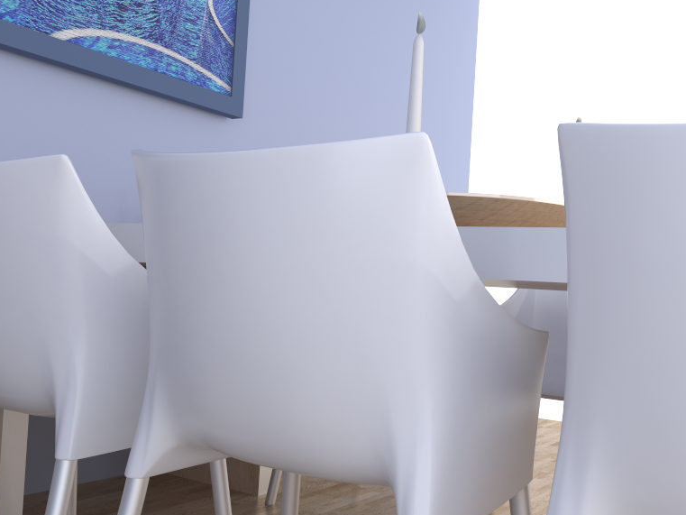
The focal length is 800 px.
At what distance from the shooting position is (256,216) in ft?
2.82

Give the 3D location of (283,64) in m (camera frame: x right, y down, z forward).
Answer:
(-0.23, -0.74, 3.10)

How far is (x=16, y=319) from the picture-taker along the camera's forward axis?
46.4 inches

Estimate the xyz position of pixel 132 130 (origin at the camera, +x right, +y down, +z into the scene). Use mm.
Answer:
(-650, -393, 2525)

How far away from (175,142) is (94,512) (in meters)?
1.18

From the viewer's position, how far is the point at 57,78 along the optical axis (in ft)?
7.56

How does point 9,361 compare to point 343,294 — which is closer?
point 343,294

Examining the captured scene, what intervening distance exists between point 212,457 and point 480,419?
43 centimetres

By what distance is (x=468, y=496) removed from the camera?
88 cm

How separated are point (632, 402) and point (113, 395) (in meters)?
0.79

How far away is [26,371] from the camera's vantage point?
119 cm

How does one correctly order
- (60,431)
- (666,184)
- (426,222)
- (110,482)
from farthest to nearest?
(110,482) > (60,431) > (426,222) > (666,184)

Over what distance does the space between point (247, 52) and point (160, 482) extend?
1523 mm

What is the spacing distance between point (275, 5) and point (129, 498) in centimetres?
237

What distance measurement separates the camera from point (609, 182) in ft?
2.21

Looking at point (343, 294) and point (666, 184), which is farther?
point (343, 294)

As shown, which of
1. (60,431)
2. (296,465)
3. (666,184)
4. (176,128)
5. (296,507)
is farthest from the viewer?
(176,128)

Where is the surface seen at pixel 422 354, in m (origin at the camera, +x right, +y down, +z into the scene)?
(0.08, 0.10, 0.83)

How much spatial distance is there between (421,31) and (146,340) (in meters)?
0.64

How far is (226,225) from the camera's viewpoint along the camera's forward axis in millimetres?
883

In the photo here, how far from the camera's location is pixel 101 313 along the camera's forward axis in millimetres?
1184

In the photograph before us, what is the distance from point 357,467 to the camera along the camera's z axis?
0.88 meters

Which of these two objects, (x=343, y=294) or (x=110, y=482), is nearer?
(x=343, y=294)
